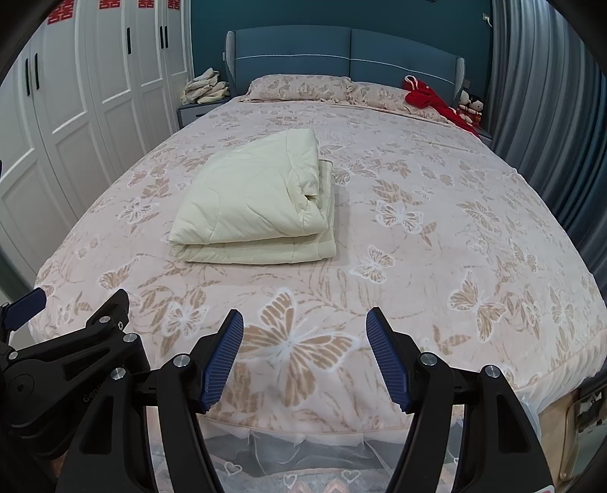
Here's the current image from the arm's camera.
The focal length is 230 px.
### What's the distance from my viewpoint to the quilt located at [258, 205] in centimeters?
30.9

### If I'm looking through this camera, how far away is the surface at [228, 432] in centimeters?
20.2

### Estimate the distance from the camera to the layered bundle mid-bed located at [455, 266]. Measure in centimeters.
36.5

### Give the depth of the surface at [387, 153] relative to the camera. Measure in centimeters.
69.0

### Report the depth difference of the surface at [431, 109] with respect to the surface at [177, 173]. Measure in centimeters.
60.9

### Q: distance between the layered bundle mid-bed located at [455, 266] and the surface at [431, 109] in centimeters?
140.9

